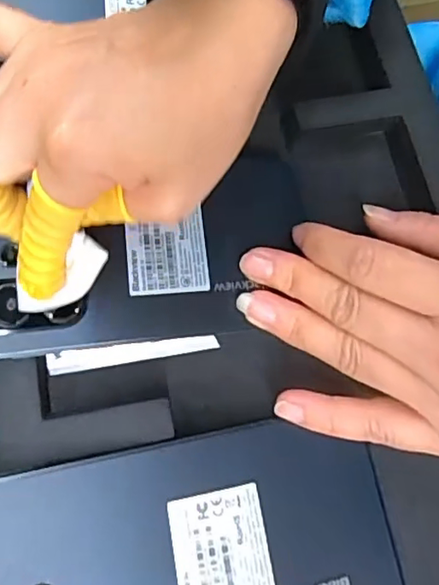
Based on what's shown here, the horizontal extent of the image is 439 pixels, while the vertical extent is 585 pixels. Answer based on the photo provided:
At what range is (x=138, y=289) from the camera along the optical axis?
0.230 meters

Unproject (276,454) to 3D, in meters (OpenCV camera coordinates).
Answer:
(0.019, 0.057, 0.239)

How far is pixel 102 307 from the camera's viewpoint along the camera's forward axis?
8.76 inches

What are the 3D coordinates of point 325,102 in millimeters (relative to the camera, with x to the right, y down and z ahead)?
(51, -92, 250)

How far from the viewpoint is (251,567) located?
0.234 m

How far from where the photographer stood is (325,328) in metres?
0.232

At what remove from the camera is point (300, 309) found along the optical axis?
0.235 m

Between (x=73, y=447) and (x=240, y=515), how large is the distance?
0.220 feet

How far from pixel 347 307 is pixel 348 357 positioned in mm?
19

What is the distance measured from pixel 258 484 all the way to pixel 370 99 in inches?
6.80

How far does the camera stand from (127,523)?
0.221 metres

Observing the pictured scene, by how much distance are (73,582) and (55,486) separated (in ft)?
0.098

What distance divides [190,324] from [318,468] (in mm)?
72

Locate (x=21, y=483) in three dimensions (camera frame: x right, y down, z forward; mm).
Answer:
(-72, 65, 210)

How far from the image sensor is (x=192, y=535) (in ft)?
0.745

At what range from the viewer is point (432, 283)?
0.207 metres

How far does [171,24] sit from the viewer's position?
166 millimetres
